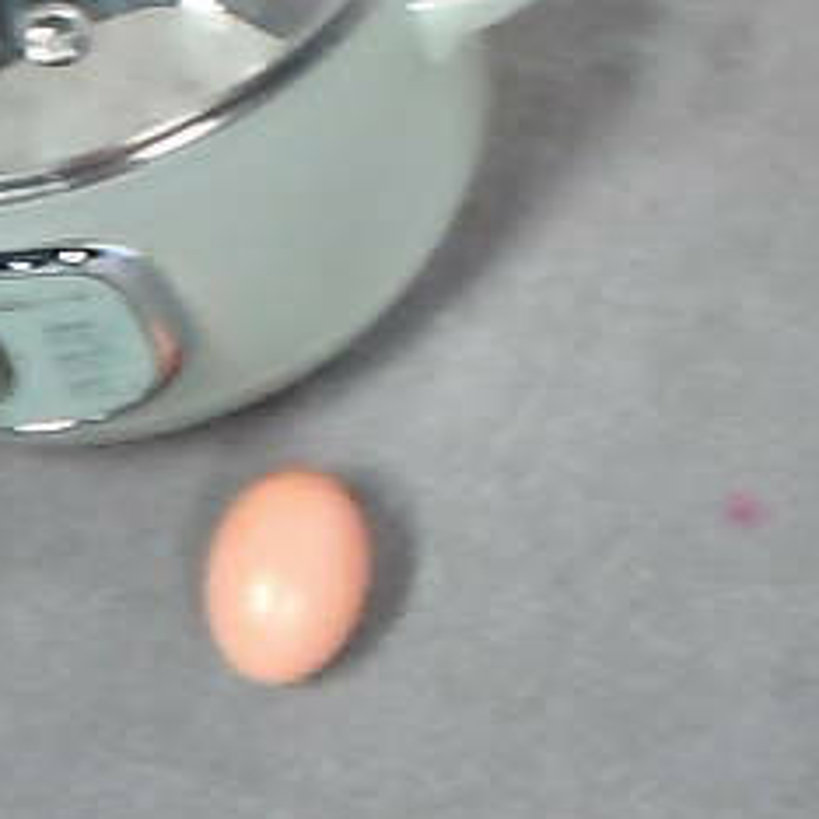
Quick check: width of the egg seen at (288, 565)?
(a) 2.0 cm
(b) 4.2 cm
b

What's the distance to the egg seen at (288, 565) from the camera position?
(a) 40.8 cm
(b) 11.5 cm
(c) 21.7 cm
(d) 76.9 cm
a

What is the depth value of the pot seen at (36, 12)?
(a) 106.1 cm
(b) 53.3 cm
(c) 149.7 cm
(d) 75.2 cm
b

